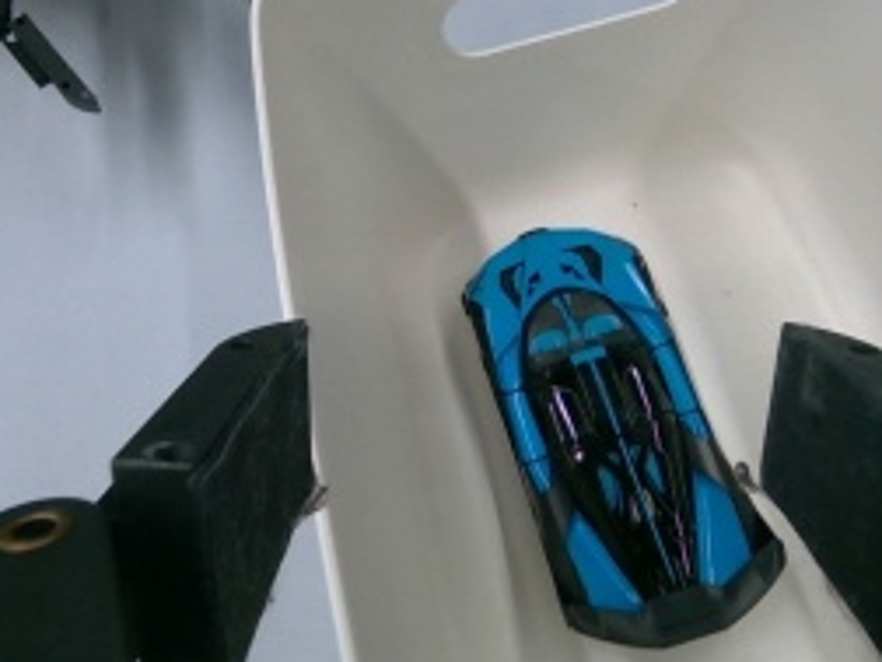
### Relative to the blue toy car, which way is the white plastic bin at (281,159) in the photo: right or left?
left

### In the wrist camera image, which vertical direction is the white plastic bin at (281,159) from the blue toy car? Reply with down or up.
up

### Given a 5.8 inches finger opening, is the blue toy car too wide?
No.

